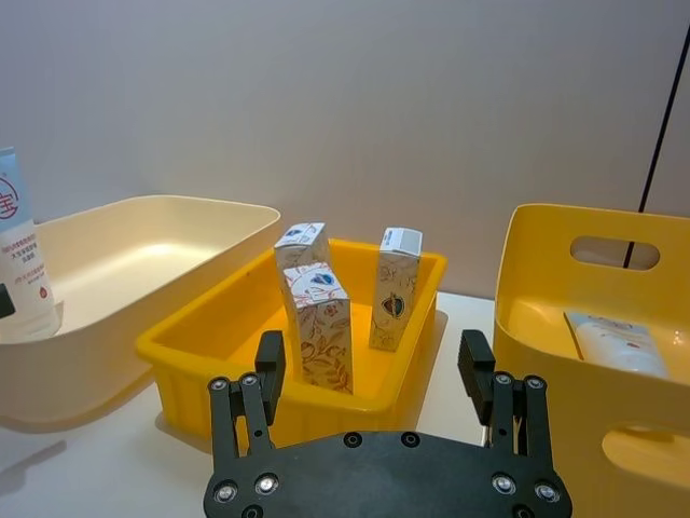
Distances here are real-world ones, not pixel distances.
The straight-line distance between the spot at (21,164) and the spot at (438,421) is 80 centimeters.
For the spot at (21,164) versus the spot at (436,490), closer to the camera is the spot at (436,490).
The spot at (413,267) lies at roughly 35 centimeters from the camera.
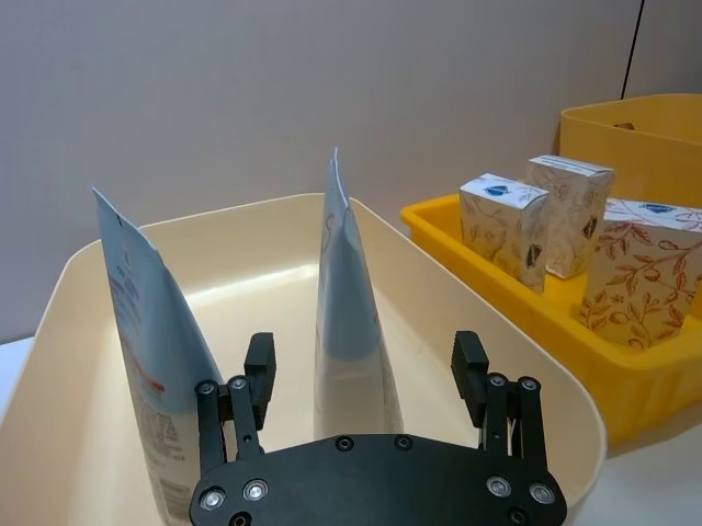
The straight-line distance between the spot at (109,32) and the spot at (400,24) is 24 centimeters.
For the spot at (554,382) versus the spot at (46,231), closer to the camera is the spot at (554,382).
The spot at (400,24) lies at roughly 39 centimeters from the camera.
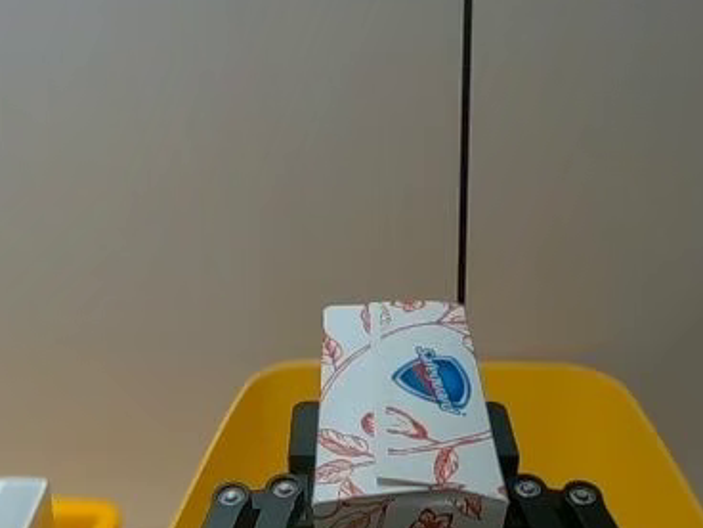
The straight-line distance between the spot at (442,460) and the spot at (308,370) is 28 centimeters.
The spot at (442,460) lies at roughly 14 centimeters from the camera.
